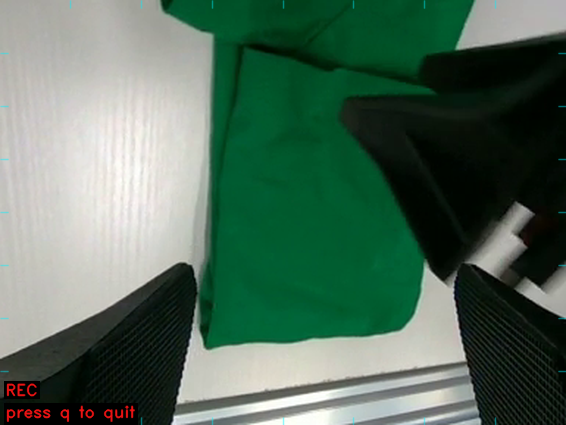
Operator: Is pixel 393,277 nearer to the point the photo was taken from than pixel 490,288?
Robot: No
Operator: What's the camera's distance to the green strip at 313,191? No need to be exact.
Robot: 36 centimeters
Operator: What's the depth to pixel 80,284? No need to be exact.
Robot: 36 centimeters
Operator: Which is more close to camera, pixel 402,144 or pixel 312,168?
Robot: Pixel 402,144
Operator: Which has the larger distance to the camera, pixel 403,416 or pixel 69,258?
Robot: Pixel 403,416
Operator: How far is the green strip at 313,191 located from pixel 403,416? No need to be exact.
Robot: 25 centimeters
